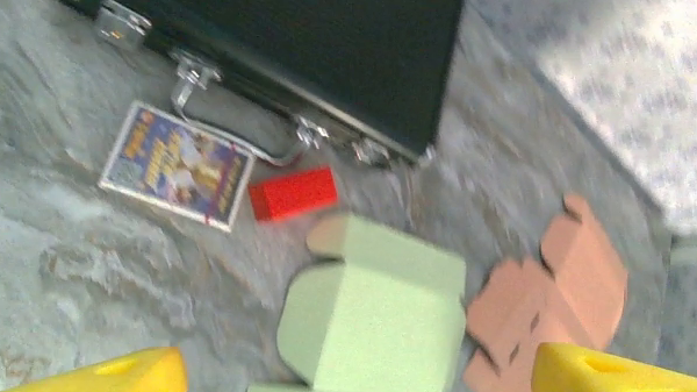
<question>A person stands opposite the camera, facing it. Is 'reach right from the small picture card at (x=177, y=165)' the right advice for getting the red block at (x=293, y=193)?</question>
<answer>no</answer>
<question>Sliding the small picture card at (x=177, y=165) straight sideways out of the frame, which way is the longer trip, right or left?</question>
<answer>right</answer>
